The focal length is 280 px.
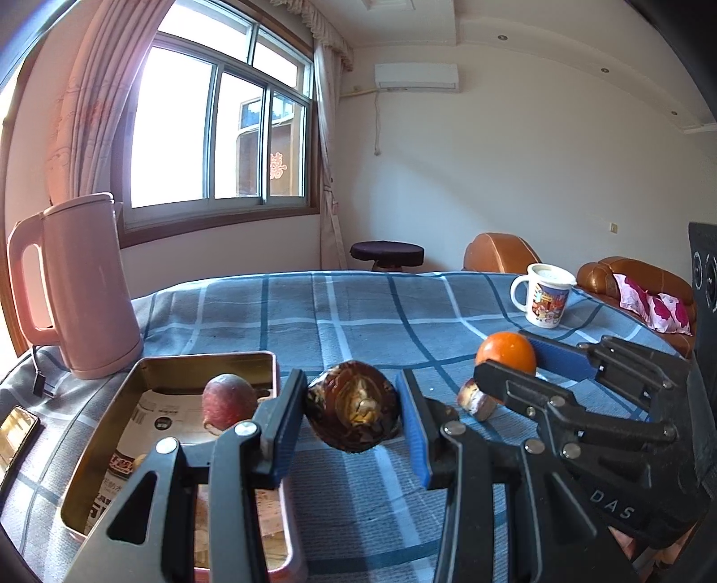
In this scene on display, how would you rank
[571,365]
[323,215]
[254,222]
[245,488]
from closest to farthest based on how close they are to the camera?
[245,488] < [571,365] < [254,222] < [323,215]

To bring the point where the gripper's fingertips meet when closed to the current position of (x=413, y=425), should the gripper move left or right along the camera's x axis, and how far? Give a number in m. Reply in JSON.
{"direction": "right", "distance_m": 0.022}

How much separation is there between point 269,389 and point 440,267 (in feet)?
8.069

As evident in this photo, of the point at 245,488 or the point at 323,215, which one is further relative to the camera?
the point at 323,215

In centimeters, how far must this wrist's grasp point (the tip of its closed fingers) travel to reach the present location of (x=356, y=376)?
2.4

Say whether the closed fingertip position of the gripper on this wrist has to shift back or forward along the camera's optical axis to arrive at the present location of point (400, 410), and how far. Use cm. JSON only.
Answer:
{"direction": "back", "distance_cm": 2.5}

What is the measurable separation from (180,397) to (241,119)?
5.907 feet

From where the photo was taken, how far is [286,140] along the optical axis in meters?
1.903

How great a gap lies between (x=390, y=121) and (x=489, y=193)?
1135mm

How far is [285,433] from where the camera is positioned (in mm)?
81

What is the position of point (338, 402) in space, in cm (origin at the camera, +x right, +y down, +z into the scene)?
(-0.5, 3.6, 10.1)

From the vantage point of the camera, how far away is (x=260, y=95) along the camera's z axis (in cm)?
142.2

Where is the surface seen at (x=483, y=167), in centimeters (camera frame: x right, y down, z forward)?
(119.1, -125.1, 202.1)

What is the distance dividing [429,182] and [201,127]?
75.66 inches

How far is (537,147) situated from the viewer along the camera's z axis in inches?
68.99

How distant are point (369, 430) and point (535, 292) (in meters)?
0.452

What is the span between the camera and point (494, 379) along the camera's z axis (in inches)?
4.52

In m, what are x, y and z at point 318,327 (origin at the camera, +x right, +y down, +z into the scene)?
(-0.044, 0.028, 0.377)

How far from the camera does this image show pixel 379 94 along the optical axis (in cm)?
205.4

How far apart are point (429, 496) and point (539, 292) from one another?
398 mm

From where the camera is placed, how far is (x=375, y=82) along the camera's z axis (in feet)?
6.362

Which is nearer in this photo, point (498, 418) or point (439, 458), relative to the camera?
point (439, 458)

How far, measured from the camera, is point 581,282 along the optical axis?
185.3 cm

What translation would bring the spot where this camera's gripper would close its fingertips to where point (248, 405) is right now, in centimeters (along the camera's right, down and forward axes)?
(-7.9, 4.2, 6.4)

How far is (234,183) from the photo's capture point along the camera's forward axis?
1.487m

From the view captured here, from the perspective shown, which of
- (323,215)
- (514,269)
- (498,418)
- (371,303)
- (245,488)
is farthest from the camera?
(323,215)
